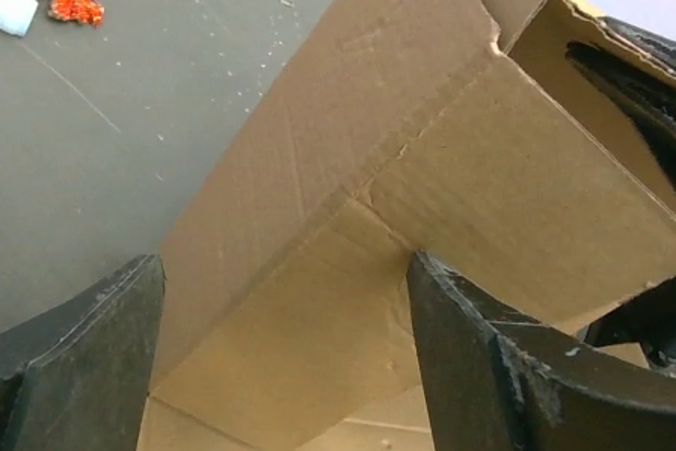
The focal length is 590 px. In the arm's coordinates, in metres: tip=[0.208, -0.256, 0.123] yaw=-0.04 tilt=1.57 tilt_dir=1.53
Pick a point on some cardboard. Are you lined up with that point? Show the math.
Cardboard: at (430, 122)
Where the gripper would land if lowered straight down: (204, 339)
Error right in the image ≈ 0.006 m
Error up in the image ≈ 0.009 m
Image right, in the arm's axes = (cos(yaw), sin(yaw)) = (cos(-0.04), sin(-0.04)) = (0.999, -0.040)
Image up, in the arm's axes = (-sin(yaw), cos(yaw)) = (0.040, 0.999)
Move = error right × image right + error up × image up = 0.006 × (0.999, -0.040) + 0.009 × (0.040, 0.999) = (0.006, 0.009) m
Target = tip + move = (0.208, -0.256) + (0.006, 0.009) = (0.214, -0.247) m
Length of the move = √(0.006² + 0.009²) = 0.011 m
Lined up (within 0.02 m)? 0.011 < 0.02, so yes
